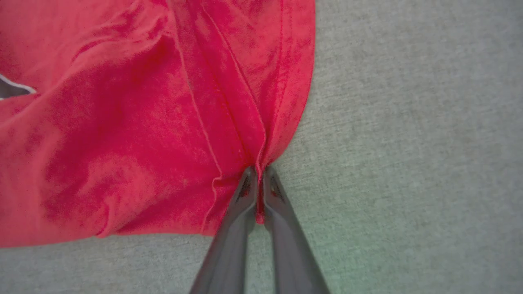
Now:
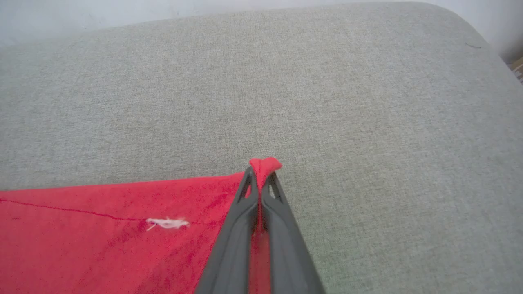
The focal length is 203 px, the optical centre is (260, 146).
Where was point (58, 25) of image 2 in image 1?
out of view
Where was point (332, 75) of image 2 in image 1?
out of view
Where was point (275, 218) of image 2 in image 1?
on the gripper
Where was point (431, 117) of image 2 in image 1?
out of view
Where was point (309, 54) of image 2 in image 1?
out of view
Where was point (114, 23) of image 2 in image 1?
out of view
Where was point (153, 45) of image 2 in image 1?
out of view
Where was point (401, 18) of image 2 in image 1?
out of view
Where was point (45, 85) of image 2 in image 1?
out of view
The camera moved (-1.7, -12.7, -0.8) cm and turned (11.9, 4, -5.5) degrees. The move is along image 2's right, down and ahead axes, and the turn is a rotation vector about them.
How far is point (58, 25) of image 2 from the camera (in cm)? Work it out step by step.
In image 1: out of view, so can't triangulate
Depth ≈ 35.6 cm
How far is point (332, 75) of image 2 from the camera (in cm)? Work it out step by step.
In image 1: out of view, so can't triangulate
Depth ≈ 19.9 cm
